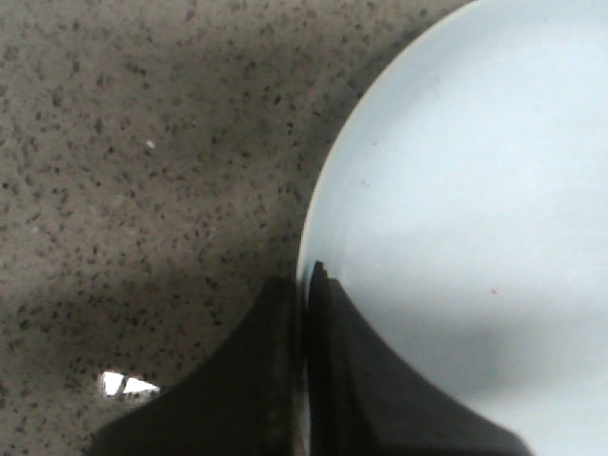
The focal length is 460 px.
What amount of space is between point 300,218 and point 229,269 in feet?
0.084

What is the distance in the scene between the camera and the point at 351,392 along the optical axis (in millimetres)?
72

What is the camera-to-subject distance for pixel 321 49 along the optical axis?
14.2 centimetres

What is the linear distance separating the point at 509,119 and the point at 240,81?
8.4cm

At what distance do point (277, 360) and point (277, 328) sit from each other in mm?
13

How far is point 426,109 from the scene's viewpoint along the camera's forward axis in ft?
0.477

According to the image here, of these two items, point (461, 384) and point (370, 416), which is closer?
point (370, 416)

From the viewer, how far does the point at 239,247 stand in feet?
0.449

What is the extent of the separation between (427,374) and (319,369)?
0.064 meters

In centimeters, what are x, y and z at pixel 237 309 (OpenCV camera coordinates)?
(-2.0, 3.0, 13.5)

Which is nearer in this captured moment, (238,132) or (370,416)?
(370,416)

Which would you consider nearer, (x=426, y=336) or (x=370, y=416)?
(x=370, y=416)

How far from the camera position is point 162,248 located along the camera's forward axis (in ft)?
0.444

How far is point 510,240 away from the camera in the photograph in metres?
0.148

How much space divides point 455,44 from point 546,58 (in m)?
0.030

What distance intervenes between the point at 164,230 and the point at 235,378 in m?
0.072

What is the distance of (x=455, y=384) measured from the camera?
0.477ft

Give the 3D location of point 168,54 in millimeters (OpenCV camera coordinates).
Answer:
(-40, -45, 139)

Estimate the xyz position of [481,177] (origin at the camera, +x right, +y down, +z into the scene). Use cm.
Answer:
(5.5, -0.9, 14.7)

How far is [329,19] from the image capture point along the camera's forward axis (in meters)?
0.143

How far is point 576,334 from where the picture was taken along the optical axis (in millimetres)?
148
